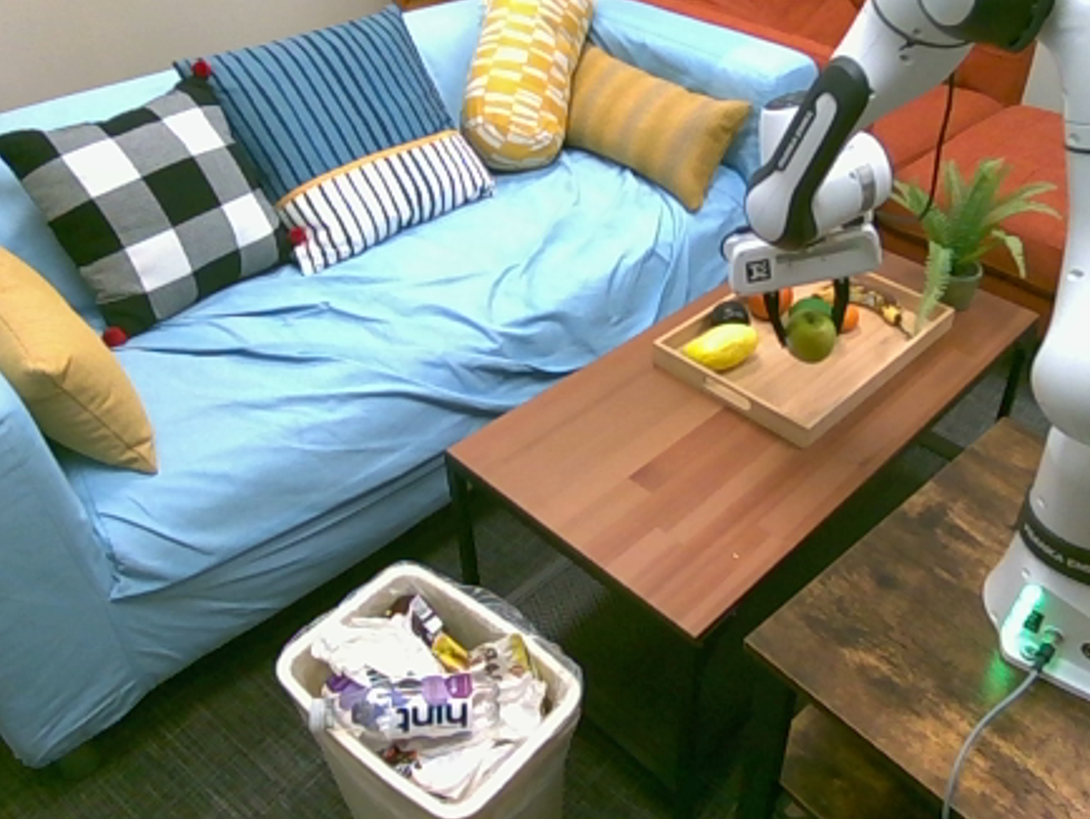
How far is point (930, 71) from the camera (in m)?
0.938
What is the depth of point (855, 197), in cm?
110.9
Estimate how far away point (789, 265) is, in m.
1.284
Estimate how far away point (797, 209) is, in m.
1.068
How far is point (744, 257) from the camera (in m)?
1.271
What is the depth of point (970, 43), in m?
0.922
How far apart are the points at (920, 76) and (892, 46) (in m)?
0.040
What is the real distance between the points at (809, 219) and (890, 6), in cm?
24.4
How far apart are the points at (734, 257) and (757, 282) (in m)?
0.049
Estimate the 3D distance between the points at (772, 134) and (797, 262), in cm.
18.6
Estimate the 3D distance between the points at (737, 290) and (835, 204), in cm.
23.6
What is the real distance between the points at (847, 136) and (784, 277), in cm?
32.9
